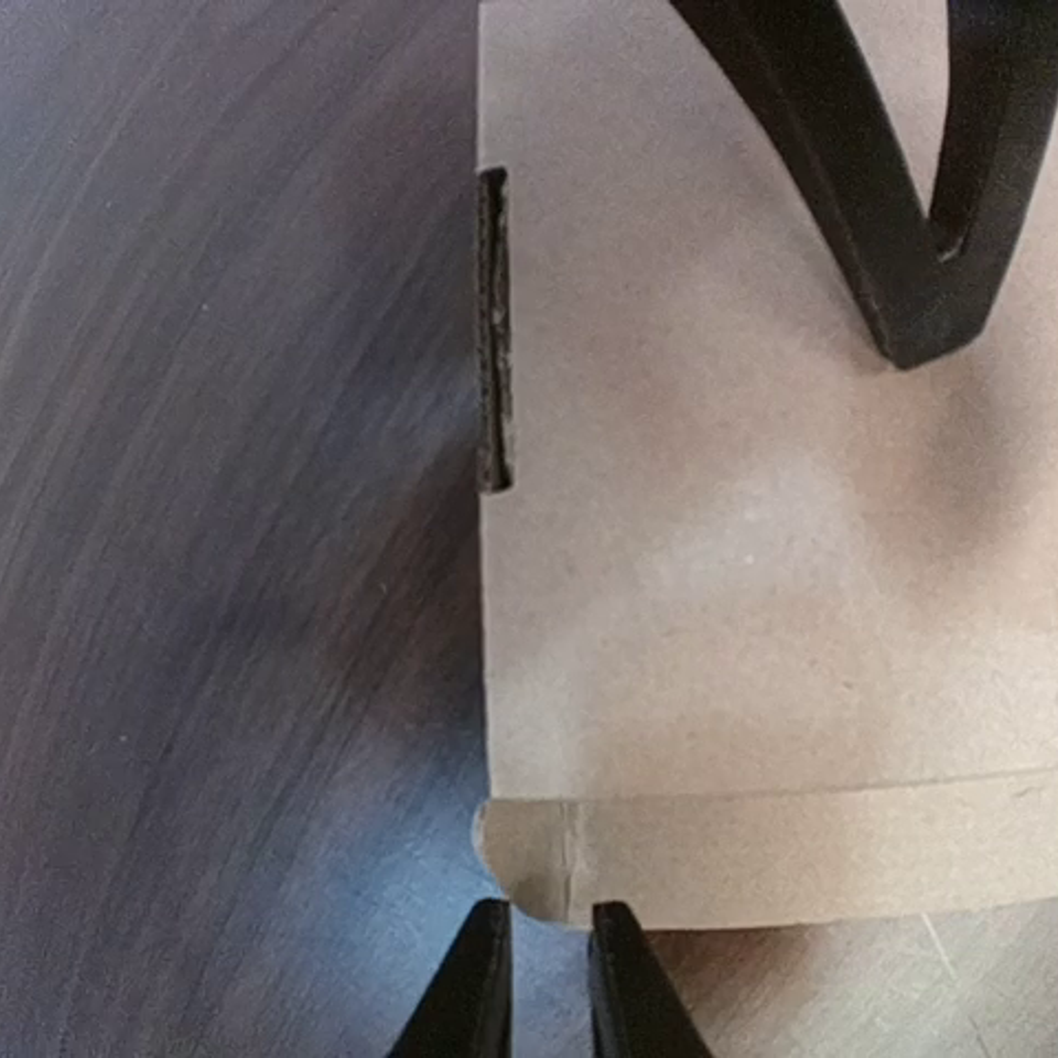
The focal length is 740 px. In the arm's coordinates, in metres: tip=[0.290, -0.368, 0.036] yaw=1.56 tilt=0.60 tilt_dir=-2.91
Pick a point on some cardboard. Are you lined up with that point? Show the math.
Cardboard: pixel (827, 662)
Where the gripper would land if lowered vertically: (569, 903)
Error right in the picture ≈ 0.038 m
Error up in the picture ≈ 0.037 m
Picture right, in the arm's axes = (cos(yaw), sin(yaw)) = (cos(1.56), sin(1.56)) = (0.011, 1.000)
Picture up, in the arm's axes = (-sin(yaw), cos(yaw)) = (-1.000, 0.011)
Move = error right · picture right + error up · picture up = 0.038 · (0.011, 1.000) + 0.037 · (-1.000, 0.011) = (-0.037, 0.038) m
Goal = tip + move = (0.290, -0.368) + (-0.037, 0.038) = (0.253, -0.330) m
Length of the move = √((-0.037)² + 0.038²) = 0.053 m
Lined up (within 0.02 m)? 0.053 ≥ 0.02, so no
